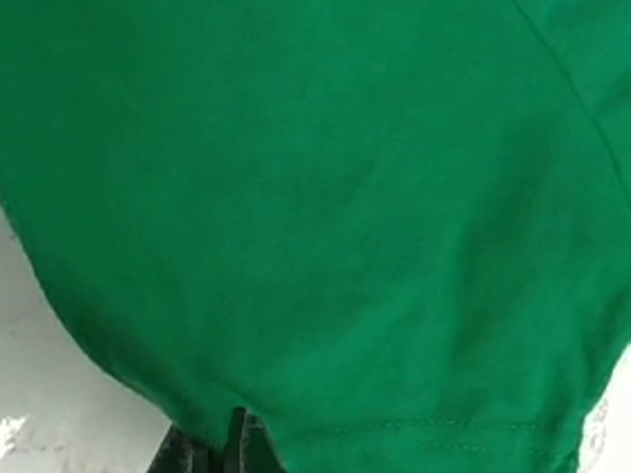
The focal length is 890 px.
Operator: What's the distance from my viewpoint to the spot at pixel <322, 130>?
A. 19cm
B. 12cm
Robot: A. 19cm
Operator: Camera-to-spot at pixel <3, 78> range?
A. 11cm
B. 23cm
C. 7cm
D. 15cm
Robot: D. 15cm
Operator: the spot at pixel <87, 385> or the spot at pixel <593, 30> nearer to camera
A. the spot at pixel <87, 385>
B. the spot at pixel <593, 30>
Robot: A. the spot at pixel <87, 385>
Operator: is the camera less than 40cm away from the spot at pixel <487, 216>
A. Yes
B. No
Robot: A. Yes
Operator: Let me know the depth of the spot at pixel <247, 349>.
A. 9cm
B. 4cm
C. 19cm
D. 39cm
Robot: C. 19cm
